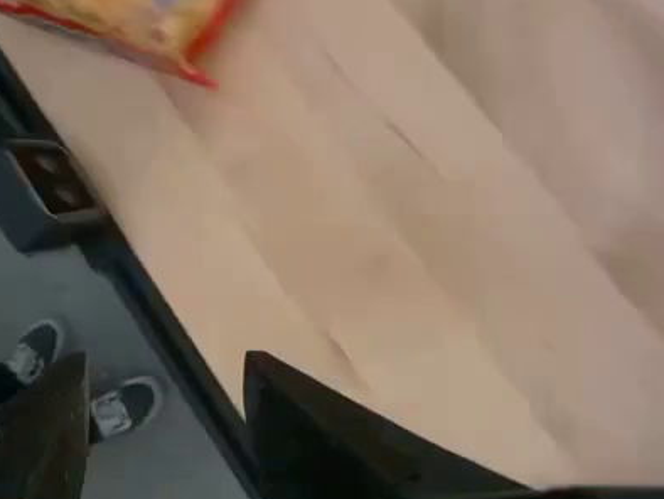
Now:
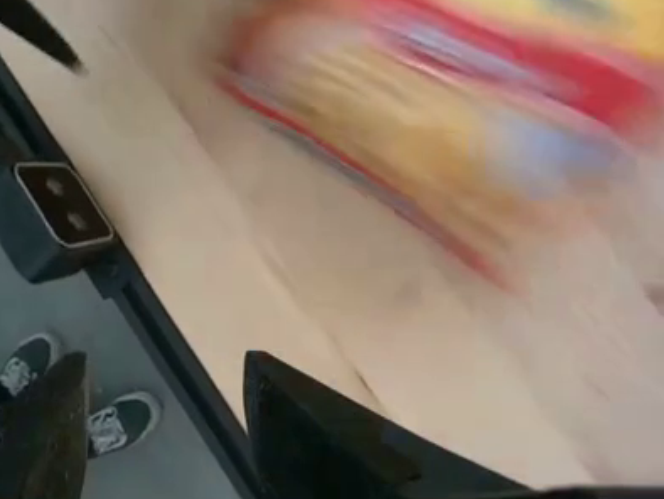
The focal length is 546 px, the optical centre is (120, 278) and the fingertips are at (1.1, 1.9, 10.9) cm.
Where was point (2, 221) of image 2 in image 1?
out of view
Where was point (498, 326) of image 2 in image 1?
[464, 296]
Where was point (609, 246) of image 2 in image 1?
[558, 206]
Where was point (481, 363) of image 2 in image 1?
[449, 333]
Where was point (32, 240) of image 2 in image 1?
[25, 215]
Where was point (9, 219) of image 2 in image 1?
[3, 196]
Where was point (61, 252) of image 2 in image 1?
[52, 224]
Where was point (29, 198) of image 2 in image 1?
[22, 174]
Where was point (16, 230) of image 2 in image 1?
[9, 206]
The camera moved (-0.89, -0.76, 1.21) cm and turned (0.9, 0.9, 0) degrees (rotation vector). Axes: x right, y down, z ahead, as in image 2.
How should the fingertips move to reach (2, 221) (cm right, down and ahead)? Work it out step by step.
In image 1: out of view, so can't triangulate
Depth: about 21.0 cm
Right of the camera = (x - centre x) * depth / focal length = (2 - 120) * 21.0 / 546 = -4.5 cm
Down from the camera = (y - centre y) * depth / focal length = (221 - 278) * 21.0 / 546 = -2.2 cm
From the fingertips = (right, down, depth) - fingertips = (-4.5, -2.2, 21.0) - (1.1, 1.9, 10.9) = (-5.6, -4.1, 10.1) cm
Would closing now pinch that exact spot? no
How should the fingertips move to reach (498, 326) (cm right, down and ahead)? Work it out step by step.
In image 1: (464, 296)
Lens distortion: small
Corrected for the turn = (464, 296) rotated by (-0.9, -0.9, 0) degrees = (452, 304)
Parallax in x = 452 - 498 = -46 px
Pixels from centre = 452 - 120 = 332 px
Depth = (focal length * move right - pixels from centre * move ahead) / parallax = (546 * (-0.89) - 332 * 1.21) / (-46) = (-485.94 - 401.72) / (-46) = -887.66 / (-46) = 19.3 cm
Right of the camera = (x - centre x) * depth / focal length = (498 - 120) * 19.3 / 546 = 13.4 cm
Down from the camera = (y - centre y) * depth / focal length = (326 - 278) * 19.3 / 546 = 1.7 cm
From the fingertips = (right, down, depth) - fingertips = (13.4, 1.7, 19.3) - (1.1, 1.9, 10.9) = (12.3, -0.2, 8.4) cm
Would closing now pinch that exact spot? no
